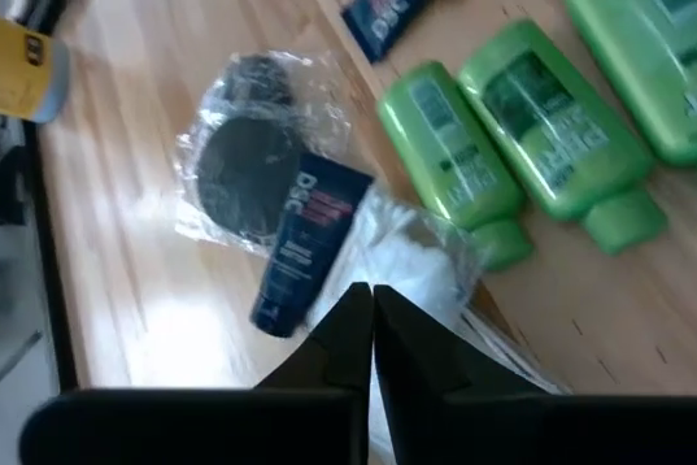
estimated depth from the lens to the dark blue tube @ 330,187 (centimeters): 24
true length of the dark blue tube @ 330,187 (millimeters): 102
